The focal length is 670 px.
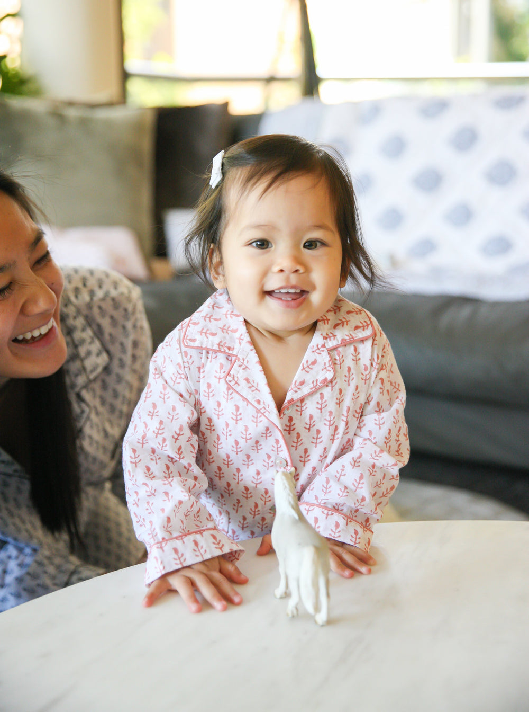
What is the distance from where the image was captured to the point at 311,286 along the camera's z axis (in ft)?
2.48

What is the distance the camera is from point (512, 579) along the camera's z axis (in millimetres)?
649

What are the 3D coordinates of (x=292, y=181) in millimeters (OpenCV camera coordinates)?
(31, -196, 755)

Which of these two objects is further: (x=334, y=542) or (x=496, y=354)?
(x=496, y=354)

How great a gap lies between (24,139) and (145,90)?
1.56 m

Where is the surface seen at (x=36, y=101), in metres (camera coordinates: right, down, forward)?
(-0.86, -0.96, 2.52)

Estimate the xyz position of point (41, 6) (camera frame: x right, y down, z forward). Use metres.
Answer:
(-1.10, -1.72, 3.29)

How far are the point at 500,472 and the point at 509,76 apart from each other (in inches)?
99.3

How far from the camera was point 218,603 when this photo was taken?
61cm

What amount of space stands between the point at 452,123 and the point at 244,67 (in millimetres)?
1870

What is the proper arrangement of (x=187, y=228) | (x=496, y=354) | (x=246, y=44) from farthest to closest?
(x=246, y=44) > (x=496, y=354) > (x=187, y=228)

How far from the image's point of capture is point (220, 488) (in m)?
0.86

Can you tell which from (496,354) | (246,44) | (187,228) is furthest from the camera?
(246,44)

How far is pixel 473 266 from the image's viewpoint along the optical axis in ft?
7.39

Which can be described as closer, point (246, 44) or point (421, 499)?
point (421, 499)

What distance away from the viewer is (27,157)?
2279 millimetres

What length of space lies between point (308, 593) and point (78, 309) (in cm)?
81

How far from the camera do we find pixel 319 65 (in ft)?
12.1

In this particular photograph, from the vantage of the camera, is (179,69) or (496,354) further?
(179,69)

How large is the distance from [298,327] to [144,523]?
11.0 inches

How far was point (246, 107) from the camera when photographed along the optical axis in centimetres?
388

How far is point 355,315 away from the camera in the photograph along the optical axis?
872 millimetres

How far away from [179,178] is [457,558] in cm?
227
